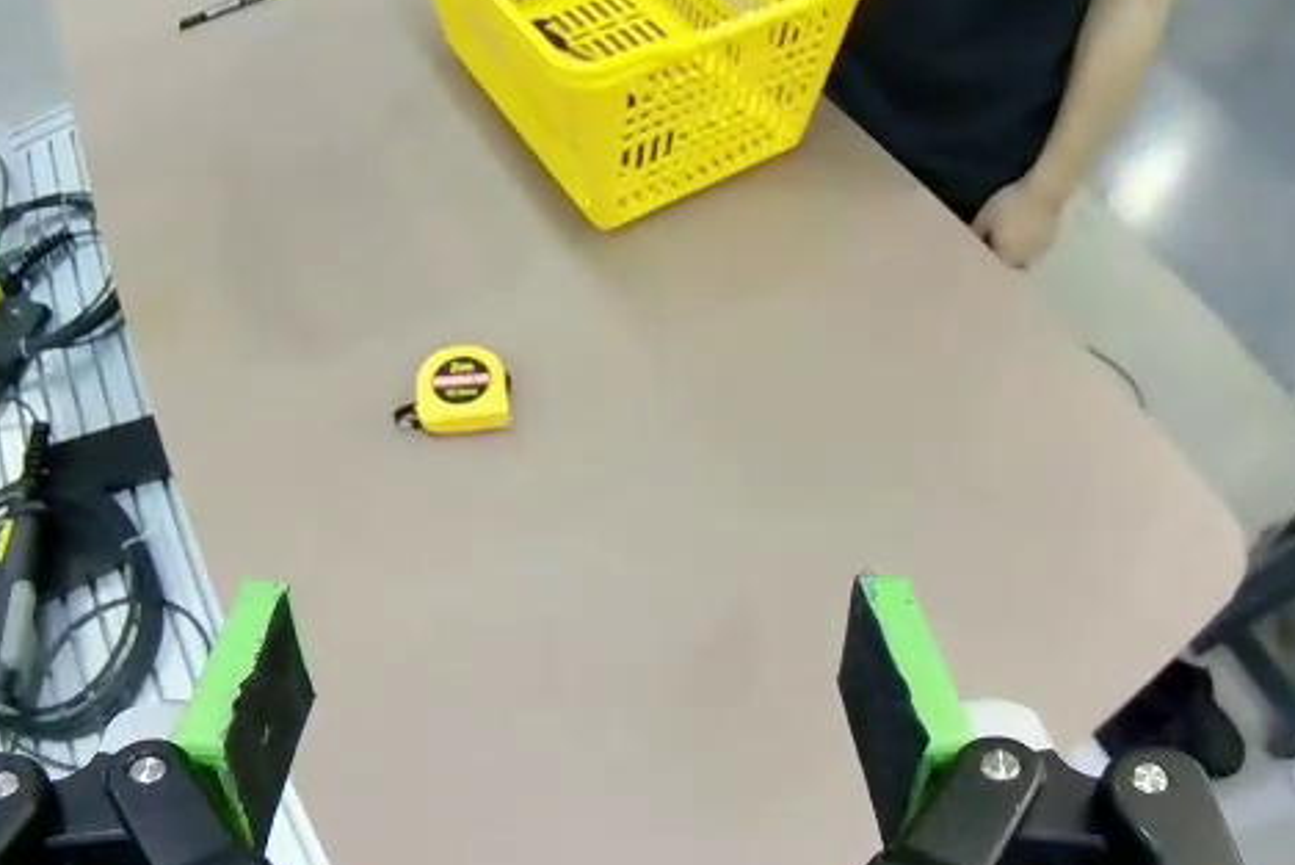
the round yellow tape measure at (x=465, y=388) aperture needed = 6 centimeters
